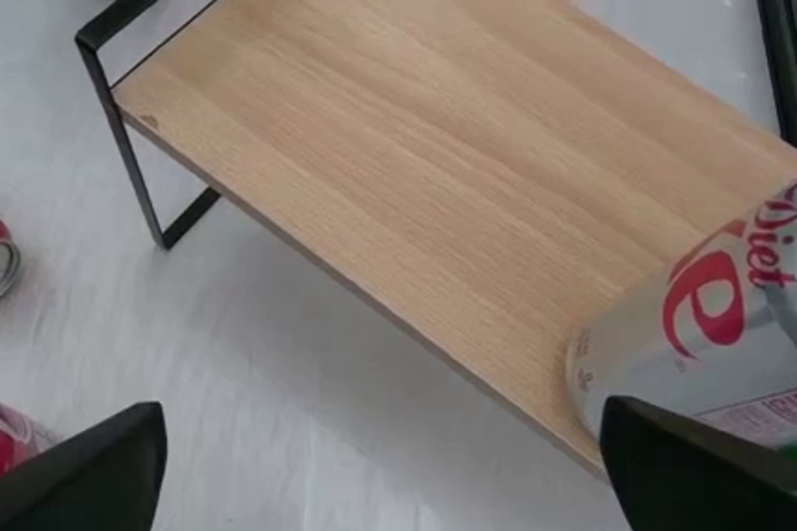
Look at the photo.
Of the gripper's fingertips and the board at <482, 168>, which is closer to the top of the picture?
The board at <482, 168>.
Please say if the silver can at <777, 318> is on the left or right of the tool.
Right.
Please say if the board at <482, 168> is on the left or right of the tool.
Right.
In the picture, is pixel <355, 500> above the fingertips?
No.
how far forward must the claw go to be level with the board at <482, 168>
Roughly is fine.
Approx. 185 mm.
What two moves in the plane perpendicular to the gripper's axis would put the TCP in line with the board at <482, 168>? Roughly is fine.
Right by 57 mm, up by 31 mm.
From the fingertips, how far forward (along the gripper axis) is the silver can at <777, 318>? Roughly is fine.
Approx. 37 mm.
